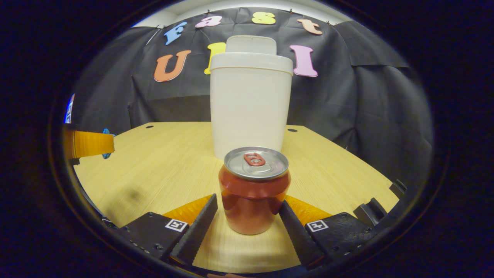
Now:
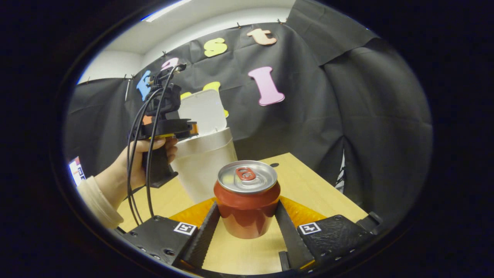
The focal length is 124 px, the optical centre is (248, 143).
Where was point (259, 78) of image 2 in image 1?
[299, 53]
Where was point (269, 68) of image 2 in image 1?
[310, 49]
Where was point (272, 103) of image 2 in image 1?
[305, 75]
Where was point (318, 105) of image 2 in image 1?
[341, 94]
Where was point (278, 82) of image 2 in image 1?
[314, 62]
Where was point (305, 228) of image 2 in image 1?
on the gripper
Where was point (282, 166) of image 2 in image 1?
[299, 133]
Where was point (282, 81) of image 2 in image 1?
[317, 63]
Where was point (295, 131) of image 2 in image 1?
[315, 107]
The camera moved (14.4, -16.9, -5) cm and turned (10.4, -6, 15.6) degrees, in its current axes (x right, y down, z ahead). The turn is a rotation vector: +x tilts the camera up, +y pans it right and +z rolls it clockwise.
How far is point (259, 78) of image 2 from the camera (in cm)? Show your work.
In image 1: (299, 53)
Lens distortion: too large to triangulate
Depth by eye ≈ 68.3 cm
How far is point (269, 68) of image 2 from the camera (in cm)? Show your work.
In image 1: (310, 49)
Lens distortion: too large to triangulate
Depth by eye ≈ 65.7 cm
